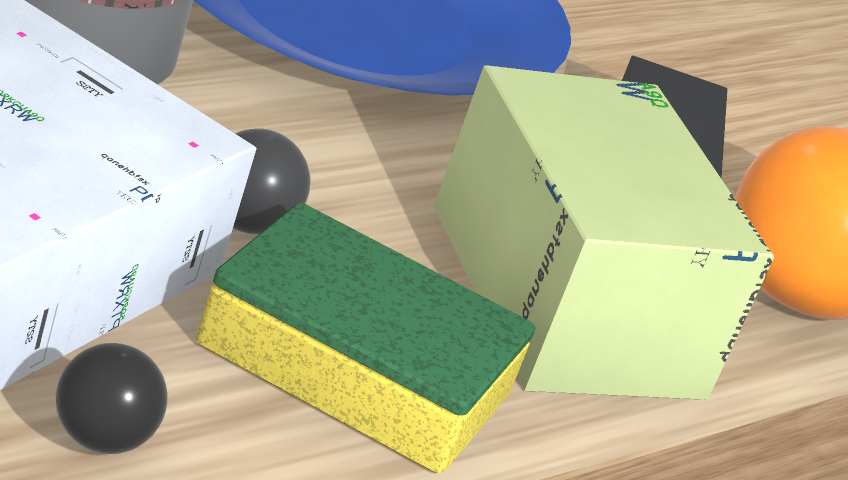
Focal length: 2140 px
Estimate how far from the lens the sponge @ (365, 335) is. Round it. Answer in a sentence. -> The range from the camera to the sponge @ (365, 335) is 72 centimetres.
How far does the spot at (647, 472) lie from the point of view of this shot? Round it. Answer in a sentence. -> The range from the camera to the spot at (647, 472) is 239 centimetres.
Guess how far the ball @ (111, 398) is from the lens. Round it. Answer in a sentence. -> Relative to the camera, the ball @ (111, 398) sits at a depth of 66 centimetres.
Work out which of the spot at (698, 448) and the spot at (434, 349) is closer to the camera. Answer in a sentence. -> Checking the spot at (698, 448) against the spot at (434, 349), the one with less depth is the spot at (434, 349).
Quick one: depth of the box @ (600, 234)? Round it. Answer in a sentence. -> The box @ (600, 234) is at a depth of 75 centimetres.
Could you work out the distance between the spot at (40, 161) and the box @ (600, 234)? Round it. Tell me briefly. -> Straight-line distance, the spot at (40, 161) to the box @ (600, 234): 19 centimetres.
